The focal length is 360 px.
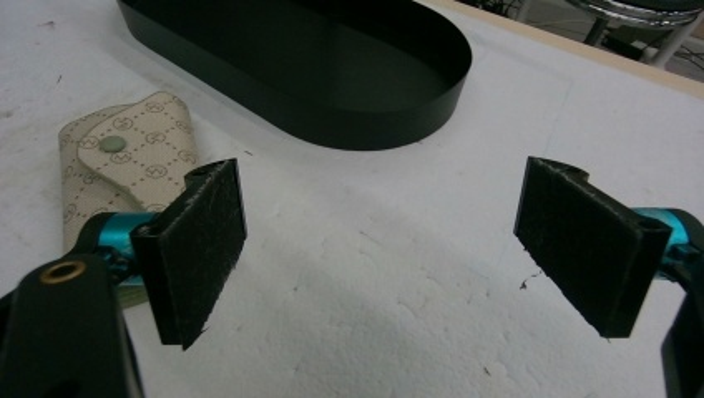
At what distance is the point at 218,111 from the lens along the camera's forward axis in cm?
23.2

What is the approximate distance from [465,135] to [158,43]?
22.4 centimetres

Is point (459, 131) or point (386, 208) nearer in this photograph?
point (386, 208)

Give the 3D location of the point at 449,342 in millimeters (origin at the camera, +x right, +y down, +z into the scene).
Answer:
(41, 60, 150)

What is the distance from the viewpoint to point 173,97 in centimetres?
20.0

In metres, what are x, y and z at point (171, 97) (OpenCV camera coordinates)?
(-0.100, -0.056, 0.199)

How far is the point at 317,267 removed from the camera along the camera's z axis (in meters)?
0.168

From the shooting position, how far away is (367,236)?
7.10 inches

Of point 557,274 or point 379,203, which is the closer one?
point 557,274

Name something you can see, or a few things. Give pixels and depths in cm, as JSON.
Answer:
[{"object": "pouch", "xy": [125, 158], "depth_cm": 16.0}]

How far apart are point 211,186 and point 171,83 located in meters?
0.198

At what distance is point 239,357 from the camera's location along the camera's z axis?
0.140 metres

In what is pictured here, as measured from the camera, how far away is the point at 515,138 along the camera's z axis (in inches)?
9.30

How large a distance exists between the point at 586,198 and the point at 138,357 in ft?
0.520

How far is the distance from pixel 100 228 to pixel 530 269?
173 millimetres

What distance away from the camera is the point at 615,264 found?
0.232 feet

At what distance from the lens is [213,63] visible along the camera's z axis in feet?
0.740
